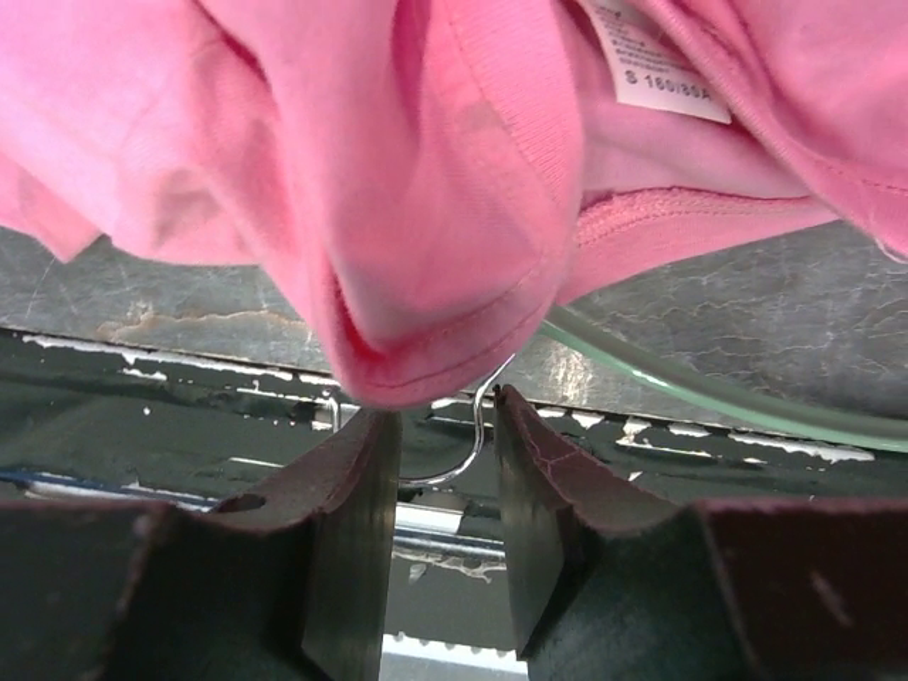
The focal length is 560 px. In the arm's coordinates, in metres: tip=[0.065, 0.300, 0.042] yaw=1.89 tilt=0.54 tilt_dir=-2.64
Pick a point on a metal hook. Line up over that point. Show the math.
Metal hook: at (433, 481)
Going straight down, the gripper lands at: (459, 356)
Gap right in the image: about -0.009 m
Gap up in the image: about -0.050 m
Image right, in the arm's axes = (cos(yaw), sin(yaw)) = (cos(1.89), sin(1.89)) = (-0.314, 0.949)
Image up, in the arm's axes = (-sin(yaw), cos(yaw)) = (-0.949, -0.314)
Move = gap right * image right + gap up * image up = -0.009 * (-0.314, 0.949) + (-0.050) * (-0.949, -0.314) = (0.050, 0.007) m
Goal = tip + move = (0.065, 0.300) + (0.050, 0.007) = (0.115, 0.307) m
Length of the move = sqrt(0.050^2 + 0.007^2) = 0.050 m
Lined up to begin with (within 0.02 m)? 0.050 >= 0.02, so no
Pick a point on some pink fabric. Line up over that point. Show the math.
Pink fabric: at (430, 166)
Going straight down, the gripper lands at: (459, 356)
Gap right in the image: about 0.001 m
Gap up in the image: about 0.063 m
Image right, in the arm's axes = (cos(yaw), sin(yaw)) = (cos(1.89), sin(1.89)) = (-0.314, 0.949)
Image up, in the arm's axes = (-sin(yaw), cos(yaw)) = (-0.949, -0.314)
Move = gap right * image right + gap up * image up = 0.001 * (-0.314, 0.949) + 0.063 * (-0.949, -0.314) = (-0.060, -0.019) m
Goal = tip + move = (0.065, 0.300) + (-0.060, -0.019) = (0.005, 0.281) m
Length of the move = sqrt((-0.060)^2 + (-0.019)^2) = 0.063 m
Lined up to begin with (within 0.02 m)? 0.063 >= 0.02, so no
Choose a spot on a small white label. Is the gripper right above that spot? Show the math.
Small white label: at (654, 77)
Going straight down, the gripper lands at: (459, 356)
Gap right in the image: about 0.043 m
Gap up in the image: about 0.079 m
Image right, in the arm's axes = (cos(yaw), sin(yaw)) = (cos(1.89), sin(1.89)) = (-0.314, 0.949)
Image up, in the arm's axes = (-sin(yaw), cos(yaw)) = (-0.949, -0.314)
Move = gap right * image right + gap up * image up = 0.043 * (-0.314, 0.949) + 0.079 * (-0.949, -0.314) = (-0.088, 0.016) m
Goal = tip + move = (0.065, 0.300) + (-0.088, 0.016) = (-0.023, 0.316) m
Length of the move = sqrt((-0.088)^2 + 0.016^2) = 0.089 m
Lined up (within 0.02 m)? 0.089 >= 0.02, so no
